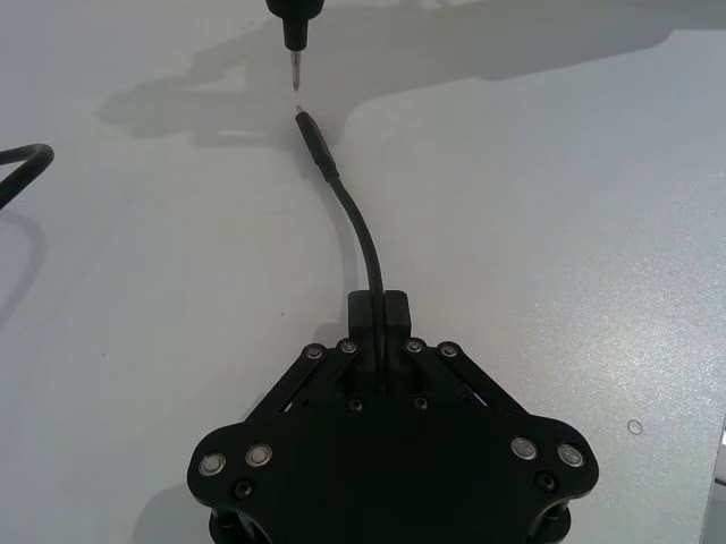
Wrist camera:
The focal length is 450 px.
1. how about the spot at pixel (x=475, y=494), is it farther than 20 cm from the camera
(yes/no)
no
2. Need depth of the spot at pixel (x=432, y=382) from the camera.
Looks like 13.5 cm.
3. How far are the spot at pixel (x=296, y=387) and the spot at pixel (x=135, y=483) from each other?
The distance is about 7.3 cm.
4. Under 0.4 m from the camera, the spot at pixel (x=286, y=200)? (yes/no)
yes
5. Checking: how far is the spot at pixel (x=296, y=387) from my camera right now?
Close to 13.4 cm.
